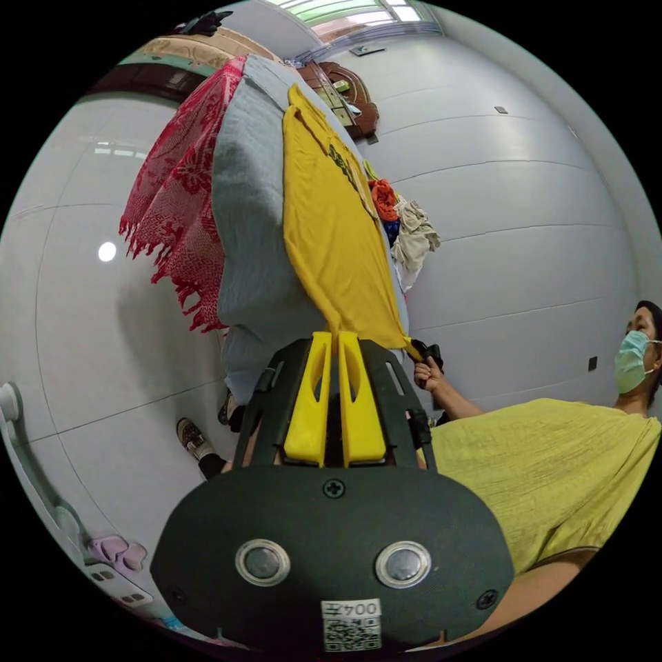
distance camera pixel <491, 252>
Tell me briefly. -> 43.1 inches.
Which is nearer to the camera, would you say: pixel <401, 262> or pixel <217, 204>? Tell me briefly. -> Pixel <217, 204> is the nearer one.
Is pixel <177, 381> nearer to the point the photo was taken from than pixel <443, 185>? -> yes
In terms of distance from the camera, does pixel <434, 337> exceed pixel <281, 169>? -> yes
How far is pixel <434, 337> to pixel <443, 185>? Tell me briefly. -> Around 49.5 inches, point to point.
